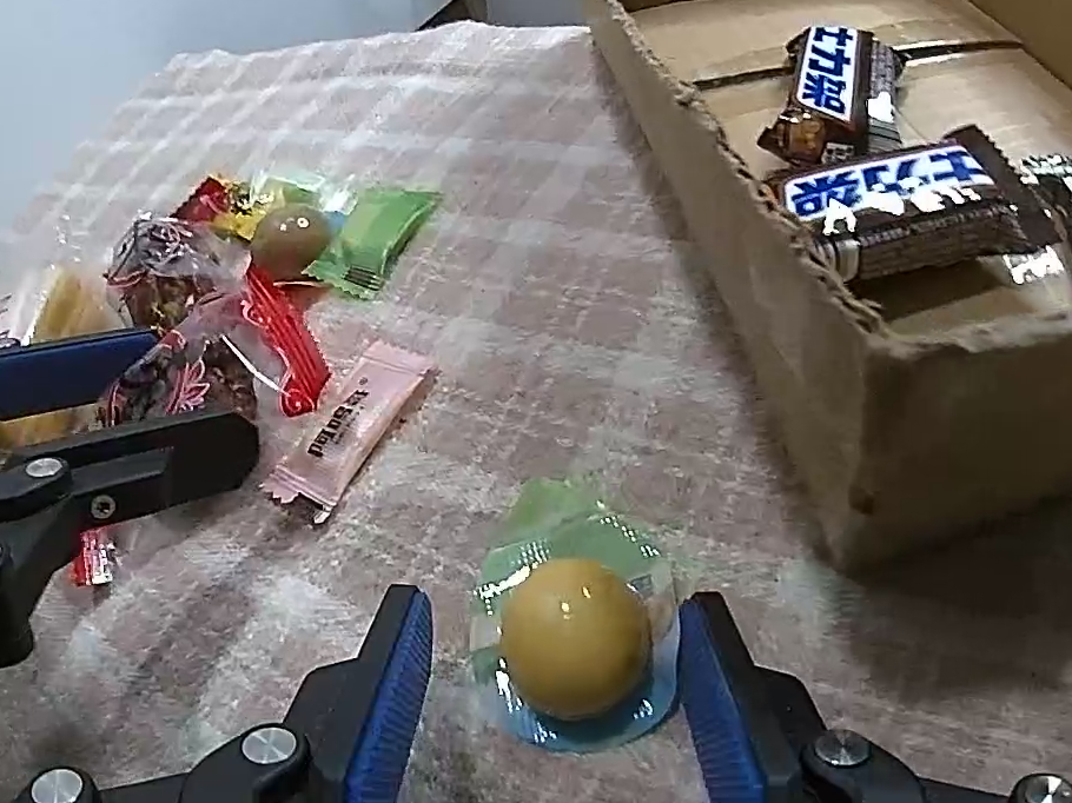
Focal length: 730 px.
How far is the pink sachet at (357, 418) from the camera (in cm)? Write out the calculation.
Physical size ≈ 4.8 cm
Edge pixels: (291, 507), (409, 351)
Apparent size = √((409 − 291)² + (507 − 351)²) = 196 px
Depth = focal length × physical size ÷ apparent size = 730 × 4.8 ÷ 196 = 17.9 cm
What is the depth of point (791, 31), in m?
0.227
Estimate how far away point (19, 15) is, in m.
0.305
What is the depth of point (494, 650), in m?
0.131
